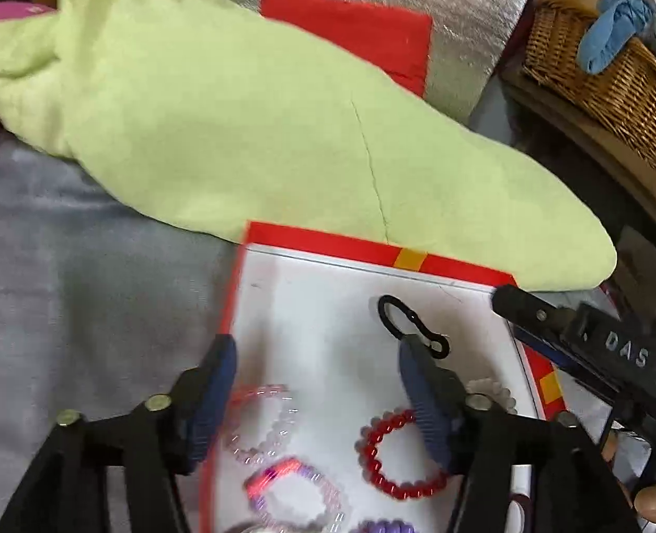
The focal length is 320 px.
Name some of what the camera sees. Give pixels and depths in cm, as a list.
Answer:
- red-rimmed white tray (368, 249): 25.9 cm
- black clip (413, 325): 24.6 cm

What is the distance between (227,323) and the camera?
6.92 inches

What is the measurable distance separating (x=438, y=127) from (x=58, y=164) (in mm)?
372

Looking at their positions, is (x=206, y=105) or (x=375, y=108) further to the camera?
(x=375, y=108)

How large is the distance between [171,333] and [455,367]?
0.209 metres

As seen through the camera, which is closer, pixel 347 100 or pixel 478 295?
pixel 347 100

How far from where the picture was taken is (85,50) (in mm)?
146

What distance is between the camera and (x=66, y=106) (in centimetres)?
15.1

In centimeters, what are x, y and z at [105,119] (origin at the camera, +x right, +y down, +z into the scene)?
(-15.4, -10.2, 16.6)

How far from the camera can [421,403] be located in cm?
9.5

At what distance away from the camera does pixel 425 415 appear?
3.55 inches

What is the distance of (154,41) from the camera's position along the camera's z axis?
0.168 m

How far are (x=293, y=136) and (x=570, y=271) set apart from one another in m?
0.367

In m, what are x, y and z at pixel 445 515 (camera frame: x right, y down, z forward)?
(0.076, 0.157, 0.147)

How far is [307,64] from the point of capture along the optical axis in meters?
0.210

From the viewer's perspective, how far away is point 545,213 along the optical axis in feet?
1.010

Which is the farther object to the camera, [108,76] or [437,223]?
[437,223]

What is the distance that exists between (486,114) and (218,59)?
0.910 m
